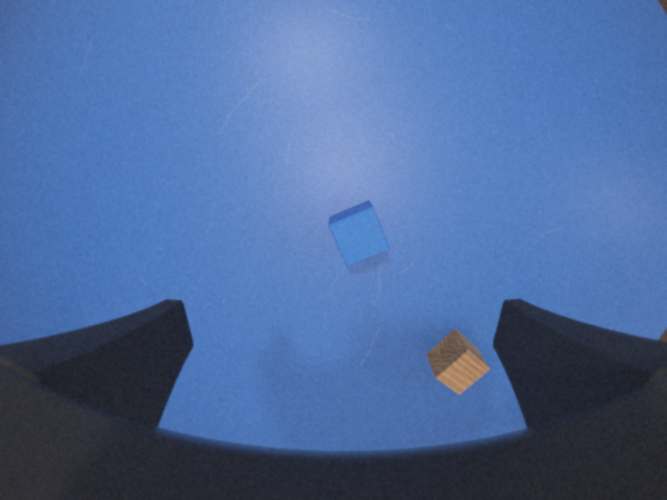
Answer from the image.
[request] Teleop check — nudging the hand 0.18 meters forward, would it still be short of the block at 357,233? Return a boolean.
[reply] false
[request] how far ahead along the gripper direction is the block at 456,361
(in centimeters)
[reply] 8.3 centimeters
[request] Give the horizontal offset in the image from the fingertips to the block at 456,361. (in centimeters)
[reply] right 8.1 centimeters
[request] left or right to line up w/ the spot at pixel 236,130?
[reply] left
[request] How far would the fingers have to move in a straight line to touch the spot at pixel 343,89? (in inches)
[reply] 5.8 inches
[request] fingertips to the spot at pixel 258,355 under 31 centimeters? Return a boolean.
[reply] true
